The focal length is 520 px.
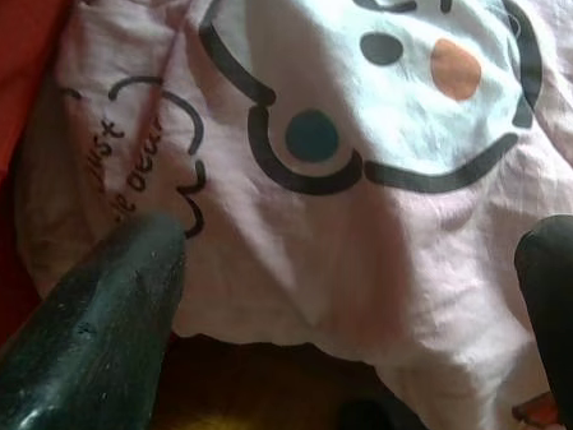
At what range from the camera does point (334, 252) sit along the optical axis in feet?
0.87

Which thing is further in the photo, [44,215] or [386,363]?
[44,215]

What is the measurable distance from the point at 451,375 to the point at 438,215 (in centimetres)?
8.1

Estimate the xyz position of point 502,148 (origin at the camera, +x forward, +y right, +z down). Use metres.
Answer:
(0.256, 0.108, -0.033)

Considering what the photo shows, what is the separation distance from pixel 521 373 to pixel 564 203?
0.09m

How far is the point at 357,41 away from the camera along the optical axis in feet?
0.85

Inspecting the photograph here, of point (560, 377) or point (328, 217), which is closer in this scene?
point (560, 377)

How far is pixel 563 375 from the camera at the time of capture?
83 millimetres

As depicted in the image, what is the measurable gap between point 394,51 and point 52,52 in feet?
0.68

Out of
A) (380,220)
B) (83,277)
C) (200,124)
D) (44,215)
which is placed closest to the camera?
(83,277)

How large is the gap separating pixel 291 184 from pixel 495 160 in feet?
0.34

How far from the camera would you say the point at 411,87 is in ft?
0.84

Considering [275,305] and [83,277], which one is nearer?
[83,277]

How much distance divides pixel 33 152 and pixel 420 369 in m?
0.27

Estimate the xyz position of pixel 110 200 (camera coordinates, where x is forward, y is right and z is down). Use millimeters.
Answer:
(313, -104, -8)

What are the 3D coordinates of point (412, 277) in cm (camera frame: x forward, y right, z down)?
(24.6, 6.0, 3.0)

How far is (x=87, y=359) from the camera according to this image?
0.206ft

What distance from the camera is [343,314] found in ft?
0.91

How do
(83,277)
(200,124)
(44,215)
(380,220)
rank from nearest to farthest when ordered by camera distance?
1. (83,277)
2. (380,220)
3. (200,124)
4. (44,215)

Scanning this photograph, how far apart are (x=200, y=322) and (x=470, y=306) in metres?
0.16

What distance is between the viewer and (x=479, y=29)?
0.892 ft

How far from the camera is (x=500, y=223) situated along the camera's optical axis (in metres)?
0.26

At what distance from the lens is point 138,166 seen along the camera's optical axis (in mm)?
294
